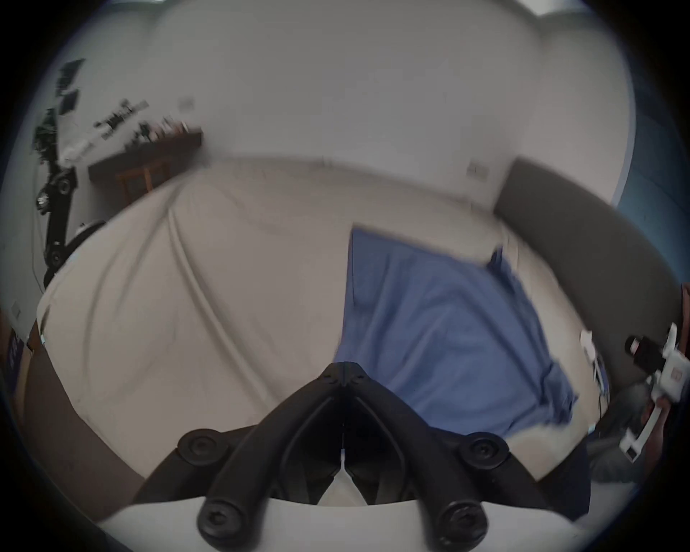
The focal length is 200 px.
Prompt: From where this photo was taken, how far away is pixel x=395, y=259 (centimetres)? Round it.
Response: 49 centimetres.

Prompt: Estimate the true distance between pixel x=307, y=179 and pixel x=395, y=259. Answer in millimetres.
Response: That's roughly 629 millimetres.

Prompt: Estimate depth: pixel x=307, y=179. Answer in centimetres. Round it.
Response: I'd estimate 87 centimetres.

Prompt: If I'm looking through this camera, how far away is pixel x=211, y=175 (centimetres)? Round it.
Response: The depth is 80 centimetres.

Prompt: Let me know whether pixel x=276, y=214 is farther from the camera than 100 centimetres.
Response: No

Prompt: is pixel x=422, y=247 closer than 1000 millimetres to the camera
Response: Yes

